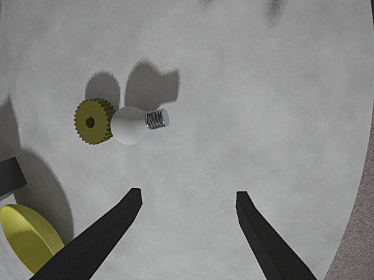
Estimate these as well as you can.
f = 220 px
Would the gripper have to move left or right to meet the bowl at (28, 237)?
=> left
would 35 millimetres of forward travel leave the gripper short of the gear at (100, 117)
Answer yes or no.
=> yes
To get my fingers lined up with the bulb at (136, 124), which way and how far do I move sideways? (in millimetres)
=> 50 millimetres to the left
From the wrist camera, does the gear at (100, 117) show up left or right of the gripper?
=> left
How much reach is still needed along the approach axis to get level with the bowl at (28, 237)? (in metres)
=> 0.107 metres
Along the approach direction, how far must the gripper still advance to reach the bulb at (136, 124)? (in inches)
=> 2.6 inches
